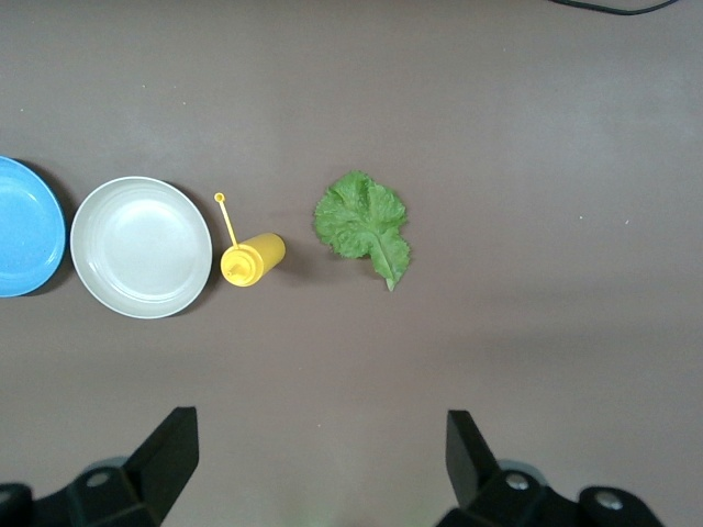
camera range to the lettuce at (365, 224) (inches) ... 22.8
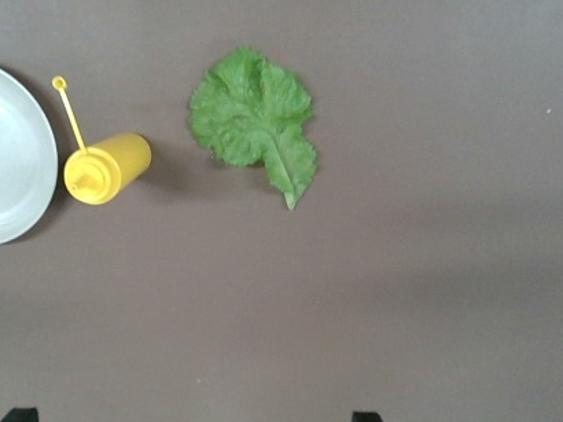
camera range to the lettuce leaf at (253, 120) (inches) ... 21.6
